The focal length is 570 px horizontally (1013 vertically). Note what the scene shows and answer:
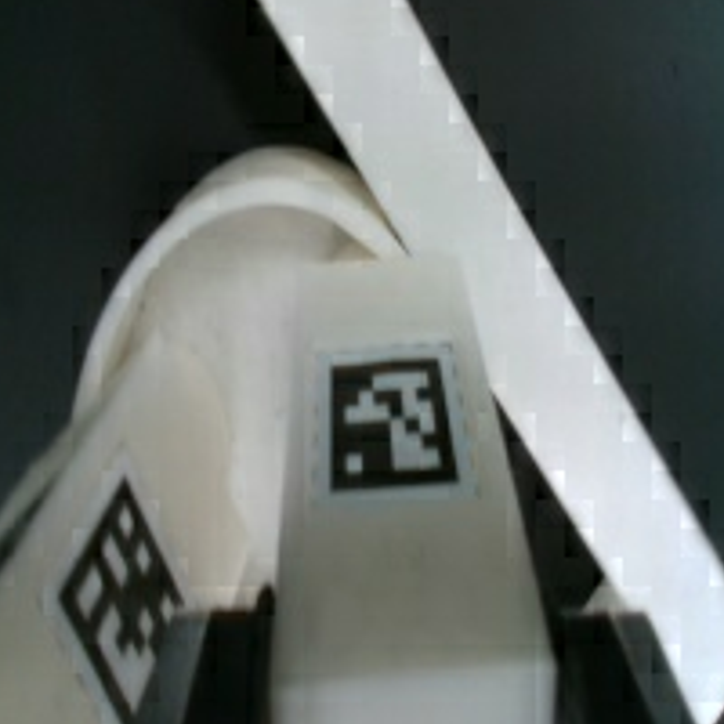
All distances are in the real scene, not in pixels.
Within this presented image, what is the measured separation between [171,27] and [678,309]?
0.477 feet

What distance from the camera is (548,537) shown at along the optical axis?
0.177m

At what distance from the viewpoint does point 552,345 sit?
132 millimetres

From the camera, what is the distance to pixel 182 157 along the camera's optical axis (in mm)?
149

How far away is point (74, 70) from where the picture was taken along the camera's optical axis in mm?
144

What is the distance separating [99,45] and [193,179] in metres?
0.028

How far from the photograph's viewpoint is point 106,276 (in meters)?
0.155

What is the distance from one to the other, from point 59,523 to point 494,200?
92mm

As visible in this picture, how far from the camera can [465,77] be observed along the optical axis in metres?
0.149

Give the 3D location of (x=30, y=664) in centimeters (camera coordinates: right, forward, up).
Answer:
(-5.2, 9.1, -2.7)

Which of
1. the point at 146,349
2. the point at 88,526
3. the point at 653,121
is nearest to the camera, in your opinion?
the point at 88,526

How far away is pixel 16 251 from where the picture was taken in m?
0.152

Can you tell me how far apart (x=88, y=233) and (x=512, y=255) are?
109 mm

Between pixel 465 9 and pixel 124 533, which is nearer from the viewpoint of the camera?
pixel 124 533

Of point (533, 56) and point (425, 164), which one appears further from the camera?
point (533, 56)

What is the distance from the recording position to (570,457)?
5.44 inches

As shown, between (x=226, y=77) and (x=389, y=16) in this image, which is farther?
(x=226, y=77)

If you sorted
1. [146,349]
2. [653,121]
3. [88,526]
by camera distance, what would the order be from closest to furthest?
[88,526] < [146,349] < [653,121]

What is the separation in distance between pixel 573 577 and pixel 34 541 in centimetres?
14.9

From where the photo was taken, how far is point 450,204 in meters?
0.125

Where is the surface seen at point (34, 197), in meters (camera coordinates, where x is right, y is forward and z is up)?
(-0.085, 0.149, 0.024)

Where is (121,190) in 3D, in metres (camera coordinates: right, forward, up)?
(-0.063, 0.150, 0.025)

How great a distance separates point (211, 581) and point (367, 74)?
72 millimetres
